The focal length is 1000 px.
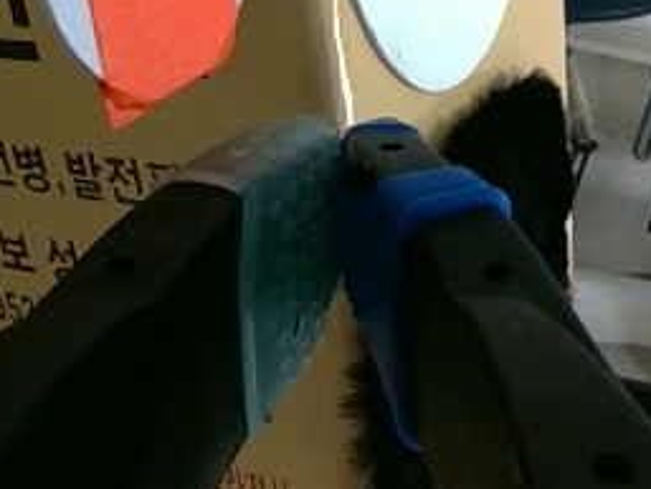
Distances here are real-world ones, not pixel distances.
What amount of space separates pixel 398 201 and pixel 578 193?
246.0 centimetres

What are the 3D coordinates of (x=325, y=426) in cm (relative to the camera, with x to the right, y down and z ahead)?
(0.0, 2.6, 14.7)

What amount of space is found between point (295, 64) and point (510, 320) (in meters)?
0.05

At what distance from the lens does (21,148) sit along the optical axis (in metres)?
0.15

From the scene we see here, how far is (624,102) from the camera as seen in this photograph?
7.038 ft

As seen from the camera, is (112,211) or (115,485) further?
(112,211)

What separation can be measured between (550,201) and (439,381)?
74 mm

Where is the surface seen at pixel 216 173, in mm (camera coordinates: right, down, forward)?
(-11, -7, 103)

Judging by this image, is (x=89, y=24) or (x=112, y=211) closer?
(x=89, y=24)

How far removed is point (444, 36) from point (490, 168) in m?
0.02

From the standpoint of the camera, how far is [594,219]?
243.8 cm

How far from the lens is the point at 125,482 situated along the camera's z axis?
8.5cm

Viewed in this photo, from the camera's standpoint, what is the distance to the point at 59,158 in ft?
0.49

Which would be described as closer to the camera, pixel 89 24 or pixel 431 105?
pixel 89 24

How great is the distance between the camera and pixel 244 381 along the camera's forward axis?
0.11 metres

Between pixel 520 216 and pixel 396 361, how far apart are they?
0.05m

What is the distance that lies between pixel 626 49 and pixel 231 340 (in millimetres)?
2062

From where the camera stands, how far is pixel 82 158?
0.15 meters

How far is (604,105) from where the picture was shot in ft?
7.19

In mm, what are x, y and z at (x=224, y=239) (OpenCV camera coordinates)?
(-9, -1, 96)

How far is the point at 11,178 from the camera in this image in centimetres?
15.7
